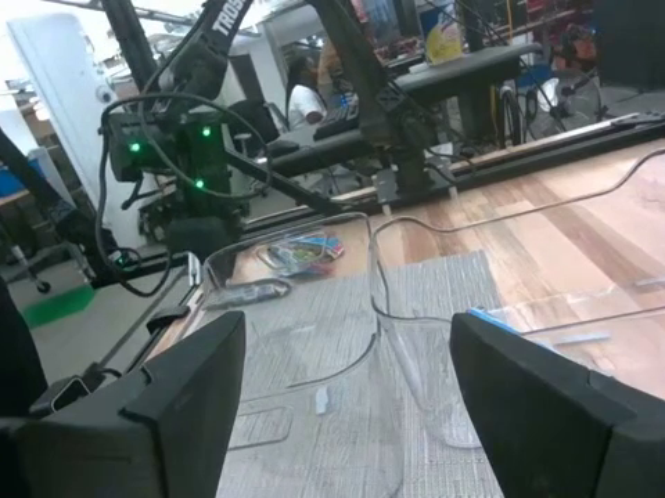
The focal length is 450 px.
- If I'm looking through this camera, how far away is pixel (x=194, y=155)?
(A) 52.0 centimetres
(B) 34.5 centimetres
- A
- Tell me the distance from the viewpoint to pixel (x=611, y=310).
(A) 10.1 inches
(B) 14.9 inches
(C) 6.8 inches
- B
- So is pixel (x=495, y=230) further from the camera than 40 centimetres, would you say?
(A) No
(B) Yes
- B
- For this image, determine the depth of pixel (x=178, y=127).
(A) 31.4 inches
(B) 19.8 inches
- B
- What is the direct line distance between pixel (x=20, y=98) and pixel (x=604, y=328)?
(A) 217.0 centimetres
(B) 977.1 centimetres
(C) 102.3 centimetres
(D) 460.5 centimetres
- D
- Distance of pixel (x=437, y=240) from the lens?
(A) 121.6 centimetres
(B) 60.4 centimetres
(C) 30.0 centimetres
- B
